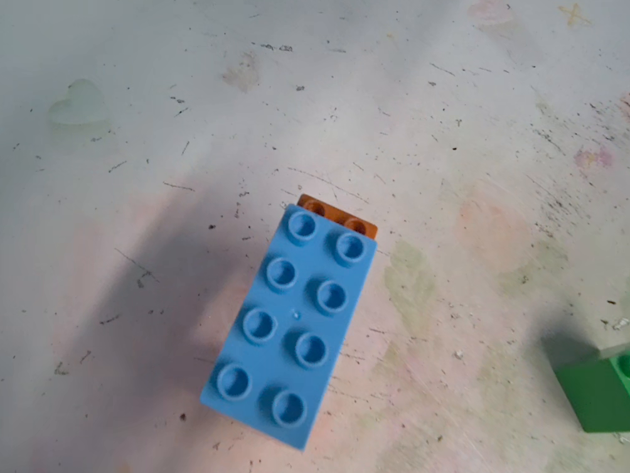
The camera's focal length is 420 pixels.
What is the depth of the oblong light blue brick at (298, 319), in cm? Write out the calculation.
Actual size ≈ 3.1 cm
Edges: (246, 296), (344, 340)
Size in the image = √((344 − 246)² + (340 − 296)²) = 107 px
Depth = focal length × actual size / size in the image = 420 × 3.1 / 107 = 12.2 cm
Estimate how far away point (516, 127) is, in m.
0.274
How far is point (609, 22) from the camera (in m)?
0.319
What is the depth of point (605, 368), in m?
0.192
